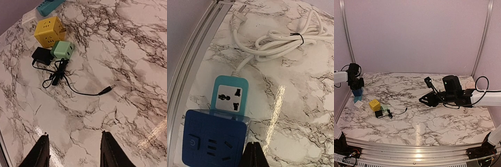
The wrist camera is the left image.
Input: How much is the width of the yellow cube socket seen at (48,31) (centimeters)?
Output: Best guess: 8.0 centimeters.
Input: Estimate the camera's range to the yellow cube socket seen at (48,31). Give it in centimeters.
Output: It's about 36.4 centimeters away.
